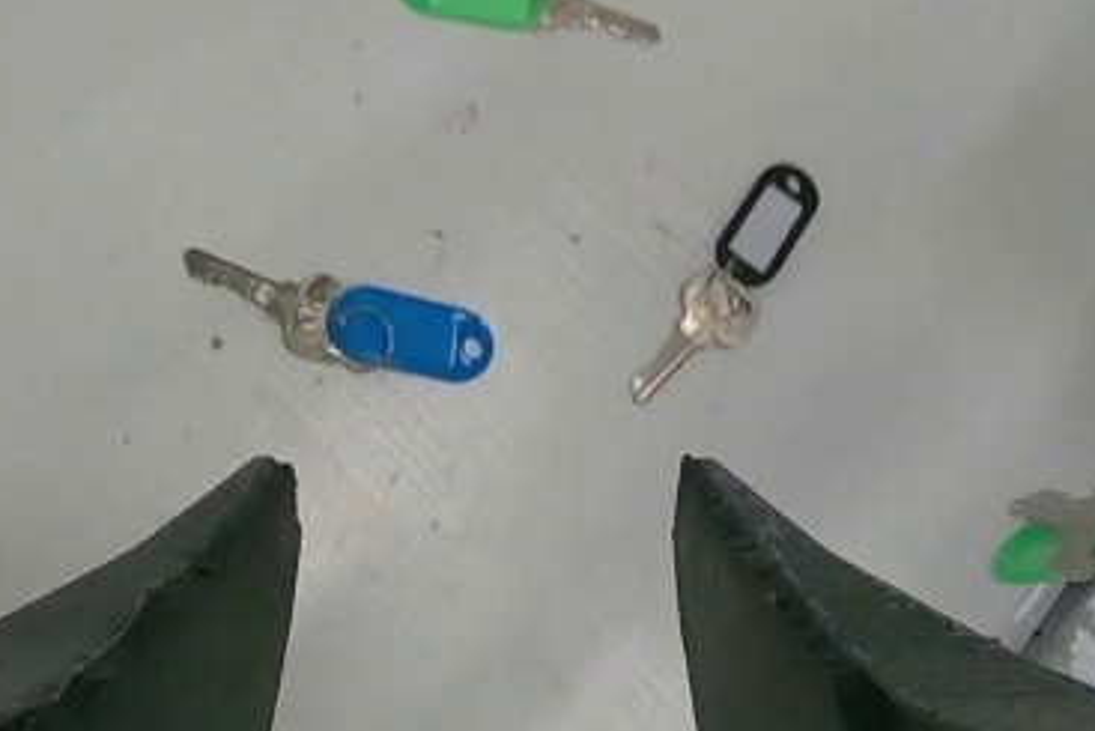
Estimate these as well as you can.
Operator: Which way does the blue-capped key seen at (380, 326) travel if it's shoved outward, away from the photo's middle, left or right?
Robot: Left.
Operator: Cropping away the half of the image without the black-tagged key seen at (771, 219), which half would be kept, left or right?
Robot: Right.
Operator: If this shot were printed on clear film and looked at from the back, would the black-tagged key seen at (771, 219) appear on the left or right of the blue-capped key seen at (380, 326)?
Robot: Left.
